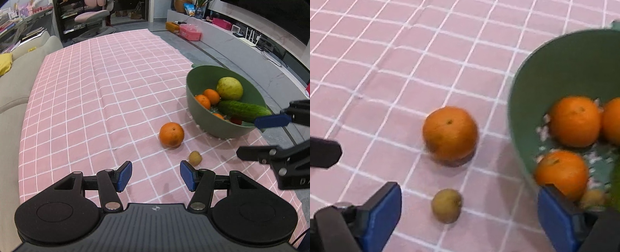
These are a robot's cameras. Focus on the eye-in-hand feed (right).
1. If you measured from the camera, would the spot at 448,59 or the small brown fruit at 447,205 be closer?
the small brown fruit at 447,205
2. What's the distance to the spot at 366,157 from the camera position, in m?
0.316 meters
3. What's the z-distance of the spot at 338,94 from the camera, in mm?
356 millimeters
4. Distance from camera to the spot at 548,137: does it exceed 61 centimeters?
no
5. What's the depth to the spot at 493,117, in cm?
33.8 centimeters
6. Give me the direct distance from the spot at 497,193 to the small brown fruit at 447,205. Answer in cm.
4.8 centimeters
